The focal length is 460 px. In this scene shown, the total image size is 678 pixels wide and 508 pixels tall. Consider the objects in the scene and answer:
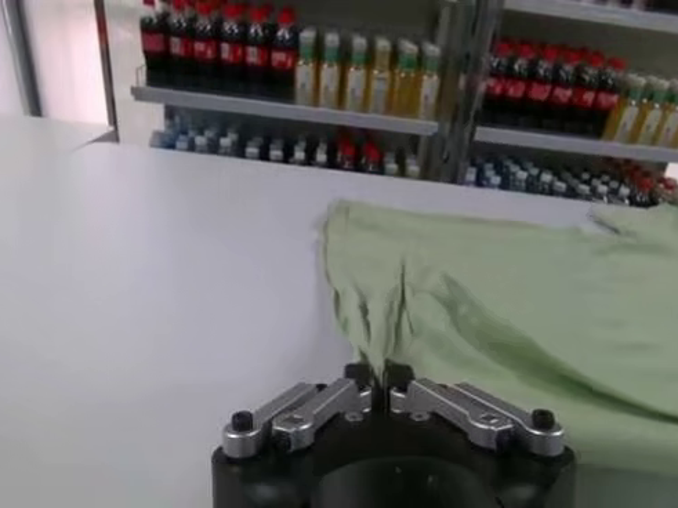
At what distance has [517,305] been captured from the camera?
0.324 m

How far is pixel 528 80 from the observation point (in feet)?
4.230

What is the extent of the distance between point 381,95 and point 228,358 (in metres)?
1.150

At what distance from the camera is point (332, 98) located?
128.7 centimetres

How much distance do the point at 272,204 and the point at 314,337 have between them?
0.699 ft

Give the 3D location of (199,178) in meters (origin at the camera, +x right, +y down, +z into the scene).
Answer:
(-0.155, -0.084, 0.512)

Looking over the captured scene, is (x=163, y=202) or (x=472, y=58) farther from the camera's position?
(x=472, y=58)

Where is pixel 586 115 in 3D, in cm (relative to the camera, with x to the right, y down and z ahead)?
(74.0, -41.5, 132.9)

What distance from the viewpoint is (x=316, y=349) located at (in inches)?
11.38

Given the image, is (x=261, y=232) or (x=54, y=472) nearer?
(x=54, y=472)

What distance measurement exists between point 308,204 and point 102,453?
322 mm

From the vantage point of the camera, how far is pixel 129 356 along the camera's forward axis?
0.868 feet

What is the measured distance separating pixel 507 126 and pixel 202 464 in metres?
1.334

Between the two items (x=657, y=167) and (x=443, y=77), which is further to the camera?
(x=657, y=167)

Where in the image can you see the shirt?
[570,318]

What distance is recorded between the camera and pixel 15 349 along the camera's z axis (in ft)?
0.849

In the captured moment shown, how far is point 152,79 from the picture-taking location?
49.17 inches

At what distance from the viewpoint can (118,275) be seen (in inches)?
13.14
